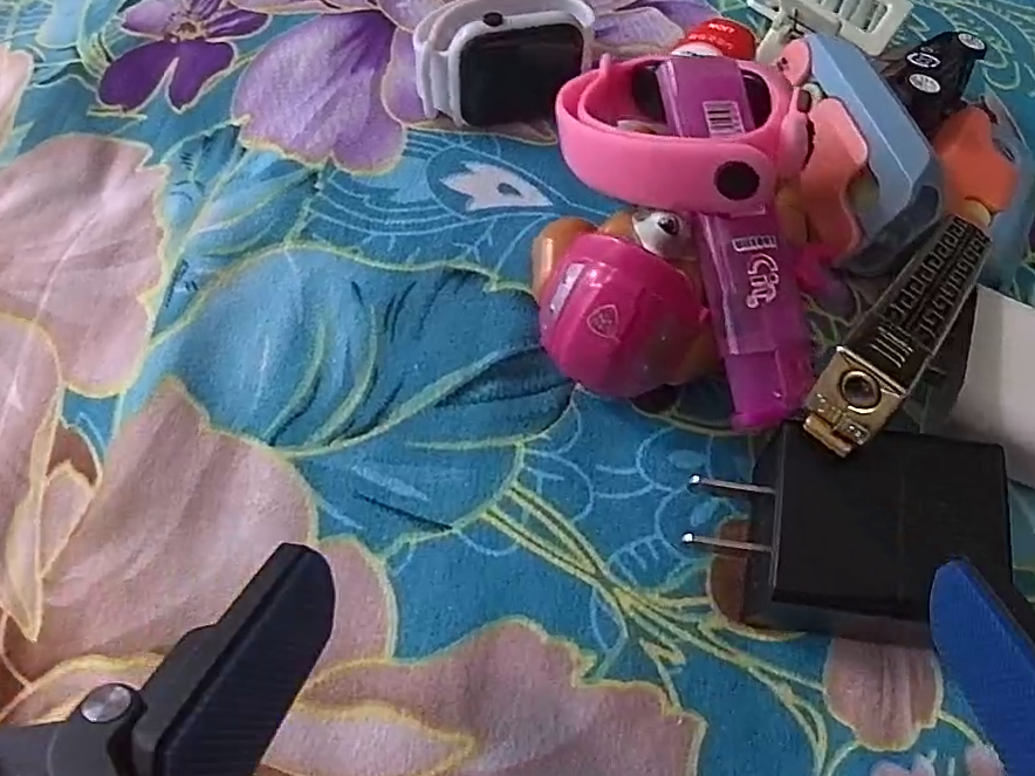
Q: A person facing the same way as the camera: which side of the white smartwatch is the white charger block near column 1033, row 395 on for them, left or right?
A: right
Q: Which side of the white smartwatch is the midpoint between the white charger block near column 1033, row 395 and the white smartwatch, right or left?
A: right
